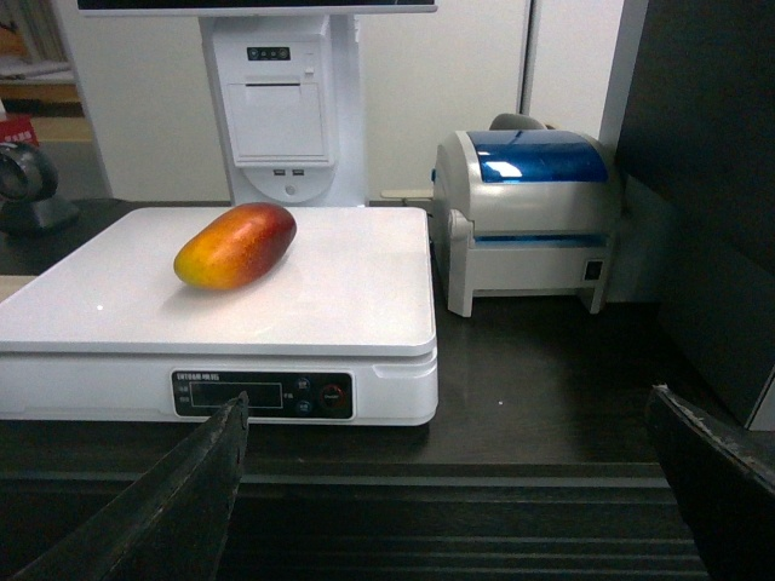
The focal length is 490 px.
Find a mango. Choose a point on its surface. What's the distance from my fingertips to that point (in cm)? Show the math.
Where the fingertips would meet: pixel (440, 410), depth ≈ 10.1 cm
Mango: pixel (236, 245), depth ≈ 38.6 cm
Forward = object depth − fingertip depth = 38.6 − 10.1 = 28.5 cm
Right of the fingertips ≈ -13.7 cm
Down from the fingertips ≈ -6.7 cm
Straight-line distance = √(forward² + right² + down²) = √(28.5² + (-13.7)² + (-6.7)²) = 32.3 cm
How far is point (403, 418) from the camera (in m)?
0.37
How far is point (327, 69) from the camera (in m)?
0.55
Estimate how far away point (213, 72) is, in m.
0.56
